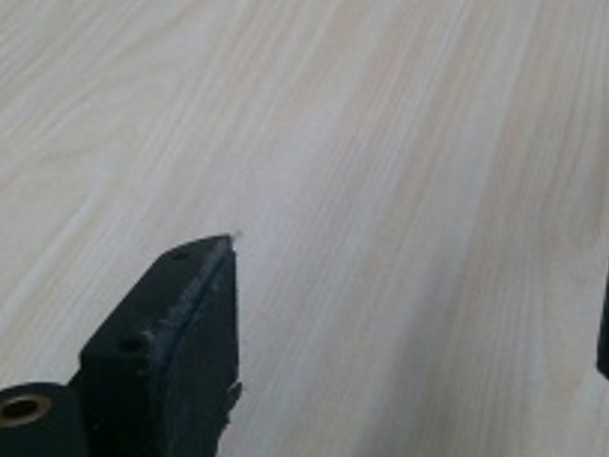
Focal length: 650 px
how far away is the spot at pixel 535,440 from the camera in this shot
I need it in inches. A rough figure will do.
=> approx. 7 inches
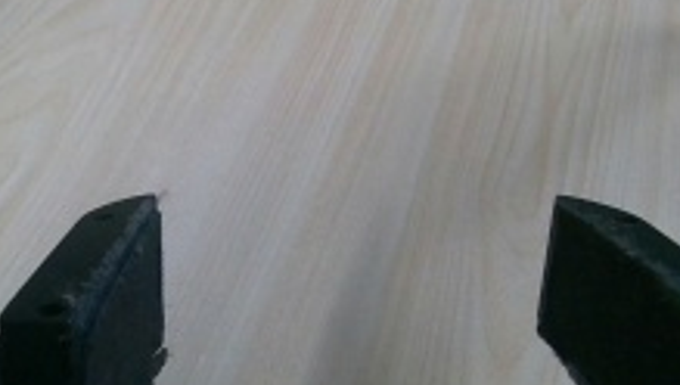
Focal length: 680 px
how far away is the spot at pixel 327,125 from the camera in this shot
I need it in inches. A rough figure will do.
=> approx. 9 inches
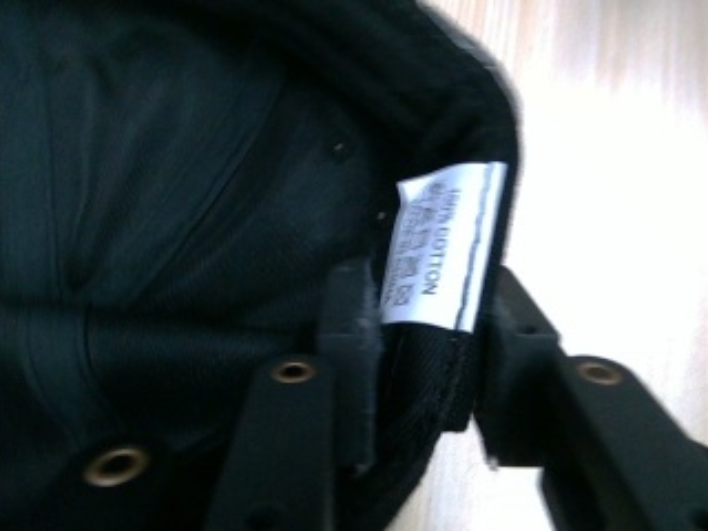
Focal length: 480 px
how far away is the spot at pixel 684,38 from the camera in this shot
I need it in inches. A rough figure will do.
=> approx. 6 inches
